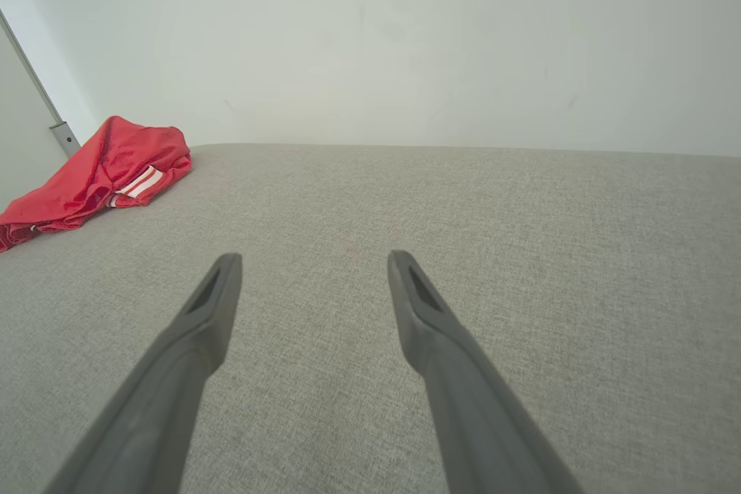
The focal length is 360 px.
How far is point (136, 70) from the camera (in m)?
0.803
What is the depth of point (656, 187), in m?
0.242
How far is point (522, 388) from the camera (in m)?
0.151
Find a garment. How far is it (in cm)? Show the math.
Pixel: (87, 181)
Endpoints: (8, 250), (173, 127)
Size in pixels = √((173 − 8)² + (250 − 127)²) = 206 px
Physical size ≈ 24.3 cm
Depth = focal length × physical size ÷ size in pixels = 360 × 24.3 ÷ 206 = 42.5 cm
